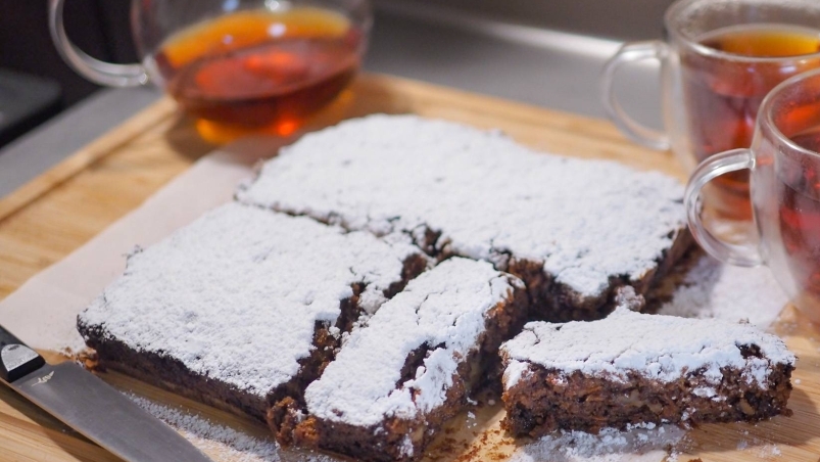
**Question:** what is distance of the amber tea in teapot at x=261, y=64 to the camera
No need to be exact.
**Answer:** approx. 74 centimeters

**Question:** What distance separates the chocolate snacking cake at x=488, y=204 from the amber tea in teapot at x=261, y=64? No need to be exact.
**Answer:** approx. 14 centimeters

